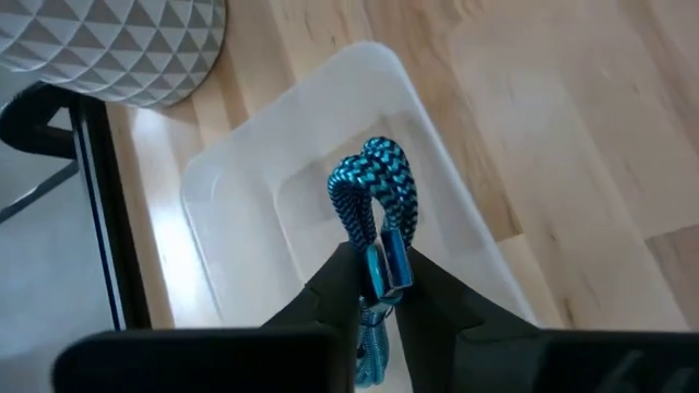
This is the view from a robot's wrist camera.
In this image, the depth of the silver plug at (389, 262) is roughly 9cm.
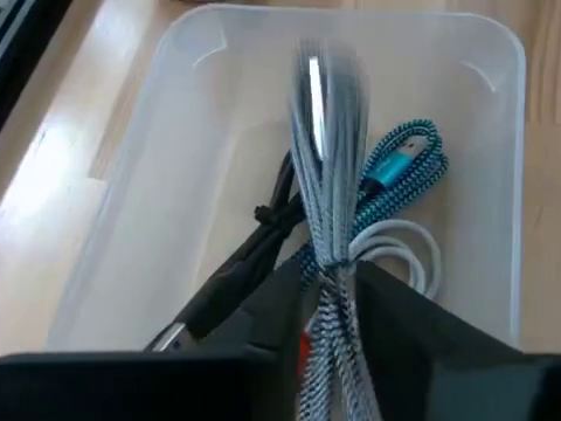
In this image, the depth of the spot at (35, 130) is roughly 23cm.
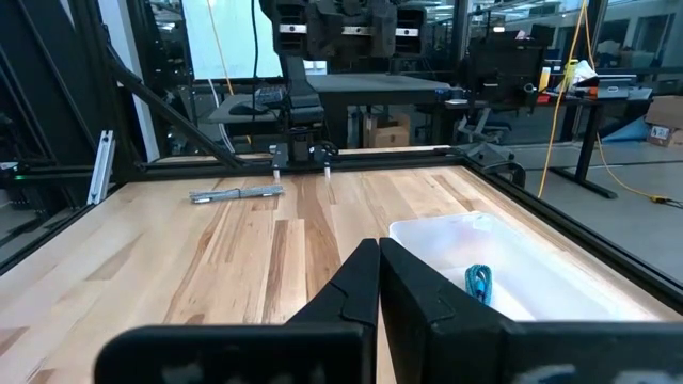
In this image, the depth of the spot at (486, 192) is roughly 63cm.
